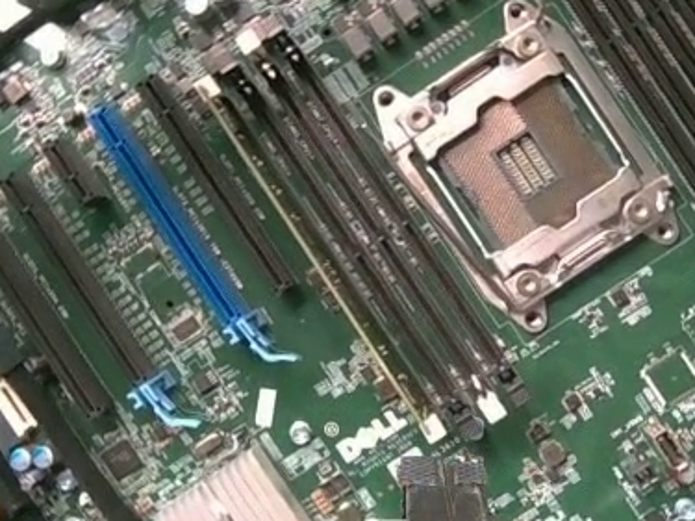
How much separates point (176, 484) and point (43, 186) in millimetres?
121

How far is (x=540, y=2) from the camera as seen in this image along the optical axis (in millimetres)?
246

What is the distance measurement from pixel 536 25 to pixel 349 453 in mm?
167

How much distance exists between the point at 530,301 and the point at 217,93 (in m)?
0.129

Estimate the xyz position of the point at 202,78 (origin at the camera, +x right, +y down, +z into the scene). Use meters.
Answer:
(-0.048, -0.061, 0.248)

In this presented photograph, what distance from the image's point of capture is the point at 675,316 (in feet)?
0.831

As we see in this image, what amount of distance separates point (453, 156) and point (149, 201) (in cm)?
10.9

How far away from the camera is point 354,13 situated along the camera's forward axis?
26.2 cm

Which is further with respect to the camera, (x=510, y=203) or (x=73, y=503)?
(x=73, y=503)

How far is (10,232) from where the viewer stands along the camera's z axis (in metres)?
0.278

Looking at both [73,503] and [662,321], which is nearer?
[662,321]

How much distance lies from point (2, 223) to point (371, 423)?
155 millimetres

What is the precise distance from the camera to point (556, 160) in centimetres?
25.3

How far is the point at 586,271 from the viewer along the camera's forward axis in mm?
256

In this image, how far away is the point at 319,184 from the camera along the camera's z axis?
0.262 metres

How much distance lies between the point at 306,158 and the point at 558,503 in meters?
0.154

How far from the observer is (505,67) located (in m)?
0.255

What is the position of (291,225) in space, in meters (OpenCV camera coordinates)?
(-0.018, -0.011, 0.236)

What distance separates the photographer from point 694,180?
0.248 m

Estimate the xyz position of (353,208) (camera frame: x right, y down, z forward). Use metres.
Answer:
(0.002, -0.018, 0.260)
